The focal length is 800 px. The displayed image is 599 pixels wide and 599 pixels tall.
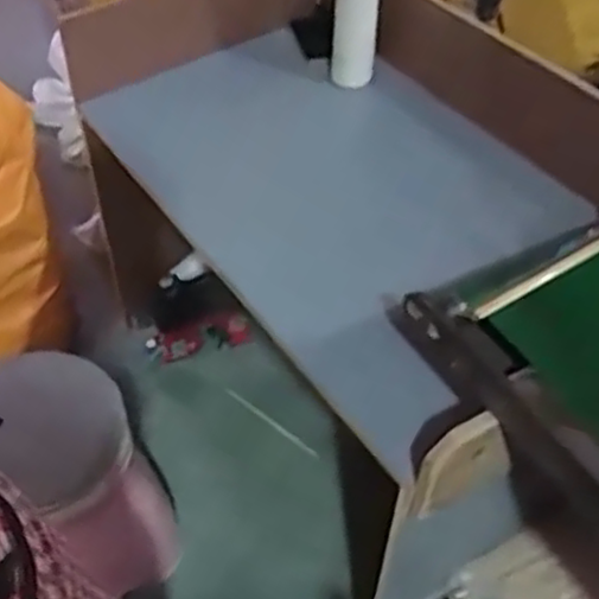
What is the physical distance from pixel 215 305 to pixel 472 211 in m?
0.520

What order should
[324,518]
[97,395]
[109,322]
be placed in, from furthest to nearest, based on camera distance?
[109,322], [324,518], [97,395]

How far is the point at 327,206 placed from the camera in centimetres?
132.4

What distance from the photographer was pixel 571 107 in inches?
44.76

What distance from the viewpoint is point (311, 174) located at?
133.4cm

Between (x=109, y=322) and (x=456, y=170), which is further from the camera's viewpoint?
(x=109, y=322)

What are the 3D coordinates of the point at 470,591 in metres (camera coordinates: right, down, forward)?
(0.236, 0.407, 1.110)

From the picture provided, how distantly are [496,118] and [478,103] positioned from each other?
0.036m

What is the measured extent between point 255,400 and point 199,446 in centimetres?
13.8

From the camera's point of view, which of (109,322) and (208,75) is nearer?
(208,75)

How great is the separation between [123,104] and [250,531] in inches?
30.33

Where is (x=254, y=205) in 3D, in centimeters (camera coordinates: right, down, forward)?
(-8.0, -15.8, 138.9)

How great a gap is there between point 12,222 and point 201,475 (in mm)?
557

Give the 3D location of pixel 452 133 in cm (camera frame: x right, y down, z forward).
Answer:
(22.5, -24.6, 126.6)

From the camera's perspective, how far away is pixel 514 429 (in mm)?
786

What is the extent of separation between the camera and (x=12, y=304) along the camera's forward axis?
133.5cm

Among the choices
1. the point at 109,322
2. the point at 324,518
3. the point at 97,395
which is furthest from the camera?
the point at 109,322

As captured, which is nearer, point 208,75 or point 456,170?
point 456,170

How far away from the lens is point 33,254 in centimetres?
132.4

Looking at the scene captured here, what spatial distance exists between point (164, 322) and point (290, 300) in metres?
0.293

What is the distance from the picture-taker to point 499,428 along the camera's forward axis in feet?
2.654

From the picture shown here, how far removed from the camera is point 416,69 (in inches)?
53.43

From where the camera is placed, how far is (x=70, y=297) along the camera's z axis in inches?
66.43
